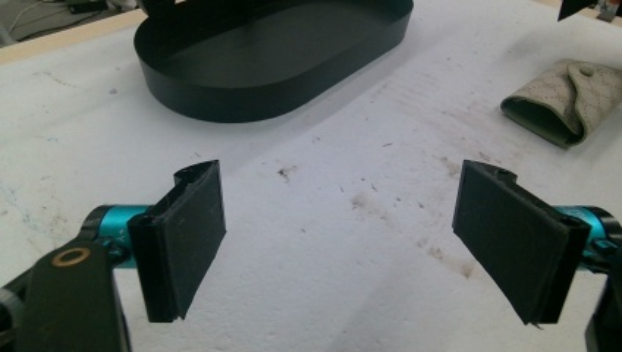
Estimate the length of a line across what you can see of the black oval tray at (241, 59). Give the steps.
Physical span ≈ 19.8 cm
Edges: (141, 60), (370, 60)
Apparent span = 370 - 141 = 229 px
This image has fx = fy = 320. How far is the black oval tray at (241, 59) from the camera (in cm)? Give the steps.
Distance from the camera = focal length × physical span / apparent span = 320 × 19.8 / 229 = 27.7 cm
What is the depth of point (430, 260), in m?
0.172
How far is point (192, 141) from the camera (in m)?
0.218
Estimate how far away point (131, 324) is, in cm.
13.9
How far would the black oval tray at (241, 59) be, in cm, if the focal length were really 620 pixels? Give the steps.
Distance from the camera = focal length × physical span / apparent span = 620 × 19.8 / 229 = 53.6 cm
